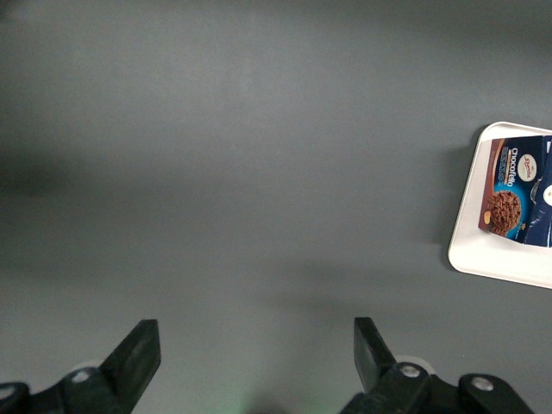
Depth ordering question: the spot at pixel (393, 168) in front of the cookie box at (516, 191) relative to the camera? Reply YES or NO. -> NO
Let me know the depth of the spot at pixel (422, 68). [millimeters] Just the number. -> 519
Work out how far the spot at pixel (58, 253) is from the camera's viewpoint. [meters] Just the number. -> 0.607
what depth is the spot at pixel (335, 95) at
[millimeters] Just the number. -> 533
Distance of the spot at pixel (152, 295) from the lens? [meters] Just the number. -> 0.620
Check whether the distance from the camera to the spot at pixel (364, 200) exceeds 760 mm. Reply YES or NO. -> NO
